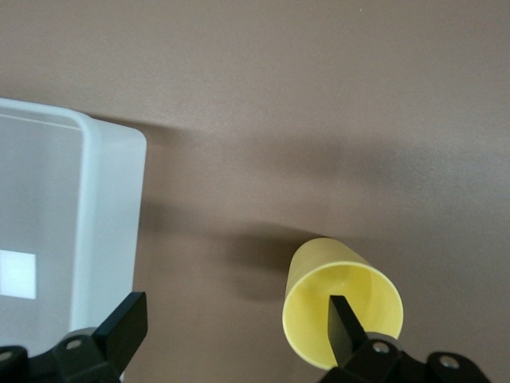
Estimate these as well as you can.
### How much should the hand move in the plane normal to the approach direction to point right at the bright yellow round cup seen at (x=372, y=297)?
right by 9.9 cm; down by 2.3 cm

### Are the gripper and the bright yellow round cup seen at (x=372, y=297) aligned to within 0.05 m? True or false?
false

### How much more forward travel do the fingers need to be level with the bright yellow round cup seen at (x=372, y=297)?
7.3 cm

